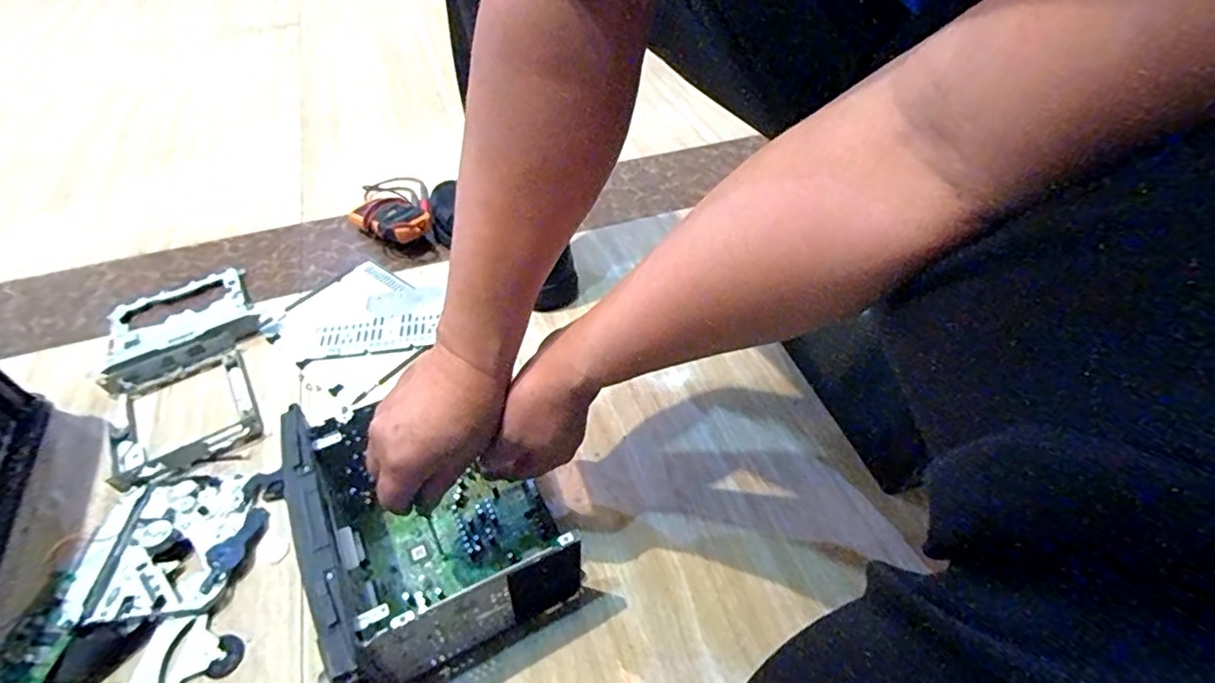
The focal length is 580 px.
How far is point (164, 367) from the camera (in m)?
0.616
